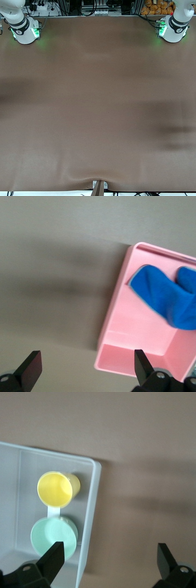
To line the gripper up with the cup at pixel [54, 488] in its own frame, it must move 2.0 inches up.
The axial distance from the jaws to the bowl at pixel [54, 535] is 10.3 inches.
The axial distance from the jaws to the cup at pixel [54, 488] is 8.6 inches.
Relative to my fingers, the bowl at pixel [54, 535] is on my left.
To be in line with the cup at pixel [54, 488], the fingertips should slide 5.9 inches left.
